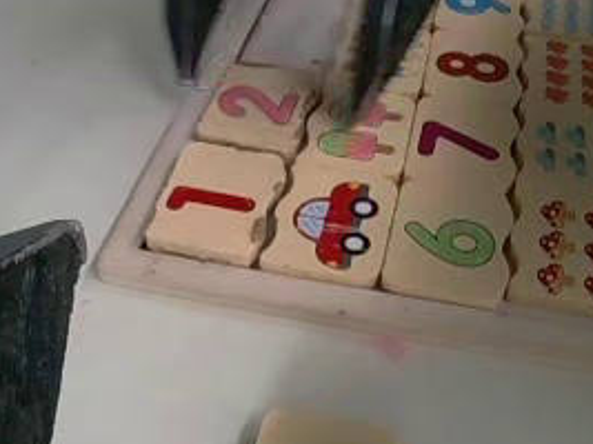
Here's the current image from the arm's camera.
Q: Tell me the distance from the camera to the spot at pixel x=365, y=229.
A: around 20.7 centimeters
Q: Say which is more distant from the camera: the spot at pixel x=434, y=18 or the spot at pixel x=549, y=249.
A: the spot at pixel x=434, y=18
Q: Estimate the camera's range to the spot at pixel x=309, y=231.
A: around 20.6 centimeters
